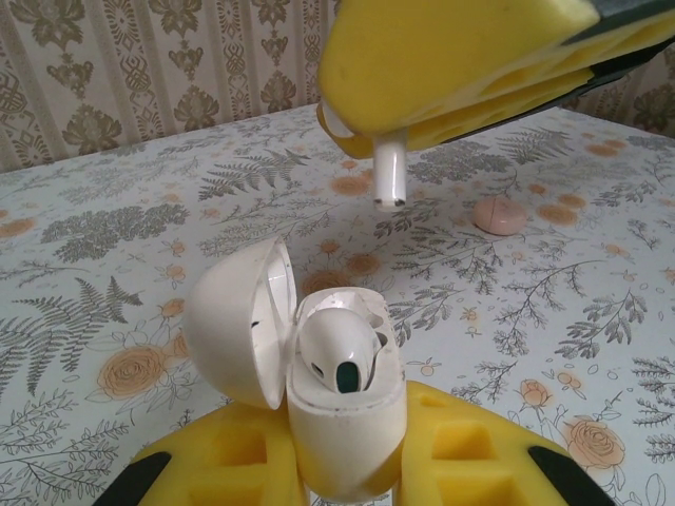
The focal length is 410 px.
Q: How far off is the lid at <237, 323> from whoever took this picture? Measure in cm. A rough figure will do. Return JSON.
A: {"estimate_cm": 6}
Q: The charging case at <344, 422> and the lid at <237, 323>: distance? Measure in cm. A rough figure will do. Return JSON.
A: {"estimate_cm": 2}
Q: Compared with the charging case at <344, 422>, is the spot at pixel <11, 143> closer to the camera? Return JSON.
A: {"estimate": false}
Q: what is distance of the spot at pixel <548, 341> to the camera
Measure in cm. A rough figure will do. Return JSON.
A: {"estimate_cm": 29}
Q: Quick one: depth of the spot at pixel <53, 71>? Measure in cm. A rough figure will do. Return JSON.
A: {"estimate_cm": 47}
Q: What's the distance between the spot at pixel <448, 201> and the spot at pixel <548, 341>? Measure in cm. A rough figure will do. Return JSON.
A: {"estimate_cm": 20}
